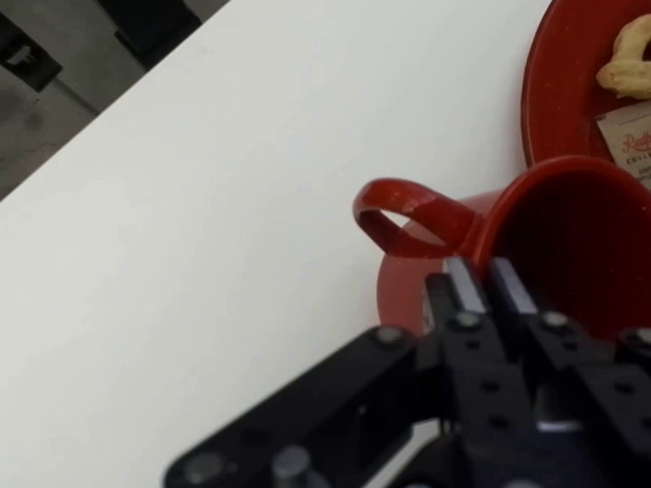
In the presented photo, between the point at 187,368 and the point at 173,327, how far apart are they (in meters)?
0.02

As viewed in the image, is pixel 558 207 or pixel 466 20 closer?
pixel 558 207

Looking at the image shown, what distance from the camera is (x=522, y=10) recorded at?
11.71 inches

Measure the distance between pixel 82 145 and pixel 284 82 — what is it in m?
0.11

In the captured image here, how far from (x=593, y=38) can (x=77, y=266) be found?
28.8cm

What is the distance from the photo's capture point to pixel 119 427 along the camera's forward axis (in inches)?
10.93

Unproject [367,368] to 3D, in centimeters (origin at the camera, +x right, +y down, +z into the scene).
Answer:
(0.8, 2.4, 10.9)

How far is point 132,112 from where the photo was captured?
30.3cm

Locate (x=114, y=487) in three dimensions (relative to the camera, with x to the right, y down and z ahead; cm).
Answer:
(-9.9, 11.5, 27.3)

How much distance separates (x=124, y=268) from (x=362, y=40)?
17.3 cm

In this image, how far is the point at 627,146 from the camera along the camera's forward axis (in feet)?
0.90

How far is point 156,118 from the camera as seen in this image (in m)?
0.30

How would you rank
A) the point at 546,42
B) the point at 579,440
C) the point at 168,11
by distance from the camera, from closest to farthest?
the point at 579,440 → the point at 546,42 → the point at 168,11

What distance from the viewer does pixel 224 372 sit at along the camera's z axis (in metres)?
0.28

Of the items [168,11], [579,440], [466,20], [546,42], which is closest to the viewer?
[579,440]

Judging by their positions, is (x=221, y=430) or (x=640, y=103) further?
(x=640, y=103)

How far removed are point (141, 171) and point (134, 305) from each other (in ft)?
0.23

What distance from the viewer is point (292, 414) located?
97 mm

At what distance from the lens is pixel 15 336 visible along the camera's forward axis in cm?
28.8

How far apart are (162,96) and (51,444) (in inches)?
7.14

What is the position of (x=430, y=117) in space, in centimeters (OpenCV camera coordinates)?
(5.6, -6.7, 29.2)

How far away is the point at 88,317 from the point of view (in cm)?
28.7

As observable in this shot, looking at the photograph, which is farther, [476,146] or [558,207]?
[476,146]
